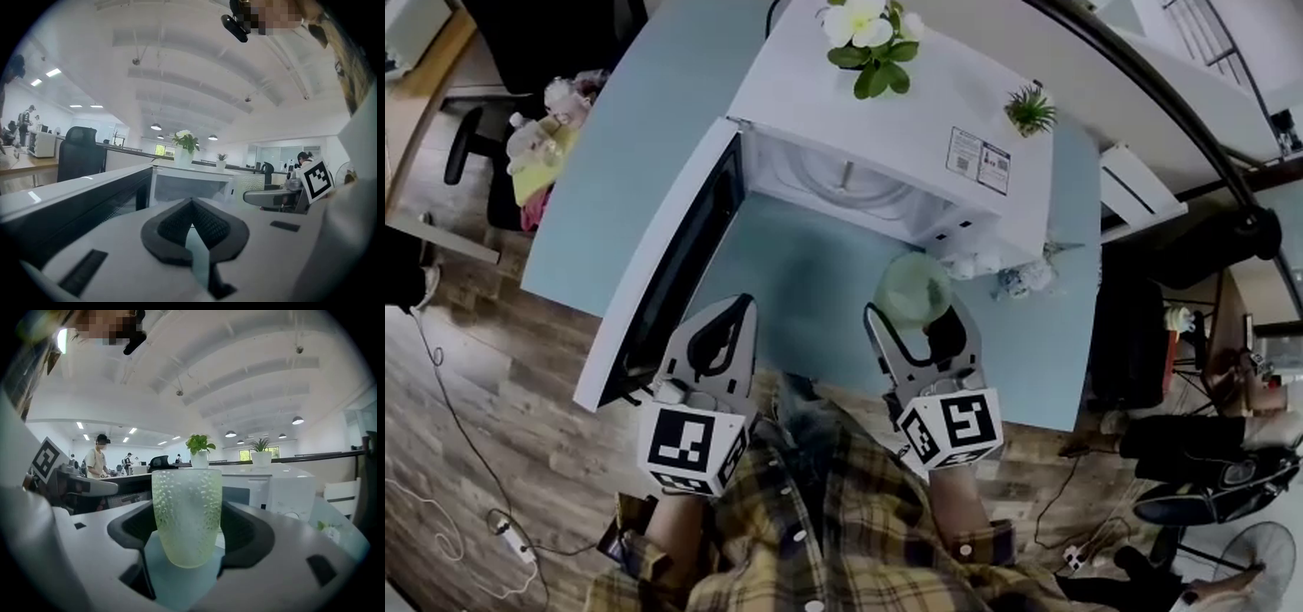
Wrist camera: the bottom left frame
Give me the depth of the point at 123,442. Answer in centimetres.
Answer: Roughly 488.5 cm from the viewpoint.
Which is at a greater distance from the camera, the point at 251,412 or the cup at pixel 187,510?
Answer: Farther: the point at 251,412
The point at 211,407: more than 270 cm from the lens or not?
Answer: Yes
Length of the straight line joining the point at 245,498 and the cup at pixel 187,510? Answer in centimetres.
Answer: Best guess: 17.6 cm.
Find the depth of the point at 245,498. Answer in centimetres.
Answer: Approximately 17.3 cm.
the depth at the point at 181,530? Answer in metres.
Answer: Its depth is about 0.066 m.
